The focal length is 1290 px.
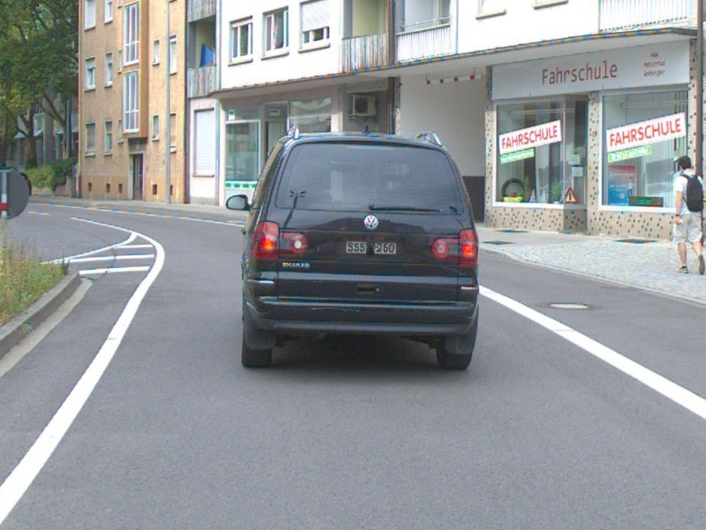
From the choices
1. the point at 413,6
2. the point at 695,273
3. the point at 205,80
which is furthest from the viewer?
the point at 205,80

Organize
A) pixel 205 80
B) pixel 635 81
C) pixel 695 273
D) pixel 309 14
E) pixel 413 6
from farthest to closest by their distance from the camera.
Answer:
pixel 205 80, pixel 309 14, pixel 413 6, pixel 635 81, pixel 695 273

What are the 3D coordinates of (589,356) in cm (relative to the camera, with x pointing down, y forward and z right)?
(72, 1071, 196)

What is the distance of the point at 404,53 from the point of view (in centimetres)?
3503

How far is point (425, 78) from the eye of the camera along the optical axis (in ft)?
113

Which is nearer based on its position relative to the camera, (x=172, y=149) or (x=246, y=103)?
(x=246, y=103)

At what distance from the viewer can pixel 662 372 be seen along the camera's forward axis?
9996 mm

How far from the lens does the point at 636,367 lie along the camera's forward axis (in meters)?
10.2

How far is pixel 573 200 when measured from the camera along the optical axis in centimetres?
2873

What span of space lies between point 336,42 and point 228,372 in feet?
99.4

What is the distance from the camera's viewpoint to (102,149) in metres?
60.9

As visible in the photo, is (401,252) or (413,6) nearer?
(401,252)

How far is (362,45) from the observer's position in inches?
1460

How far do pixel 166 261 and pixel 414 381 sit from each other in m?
10.2

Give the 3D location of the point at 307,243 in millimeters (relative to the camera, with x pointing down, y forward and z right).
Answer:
(-140, 8749, -307)

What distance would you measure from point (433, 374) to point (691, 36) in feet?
55.7

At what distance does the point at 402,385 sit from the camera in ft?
29.3

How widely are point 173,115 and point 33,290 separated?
38880 mm

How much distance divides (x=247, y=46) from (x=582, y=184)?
19.7 meters

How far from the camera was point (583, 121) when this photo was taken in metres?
29.3

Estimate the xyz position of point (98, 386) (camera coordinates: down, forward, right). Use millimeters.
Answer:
(747, 8678, -1663)

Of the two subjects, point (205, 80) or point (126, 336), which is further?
point (205, 80)

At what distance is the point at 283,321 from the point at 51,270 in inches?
254
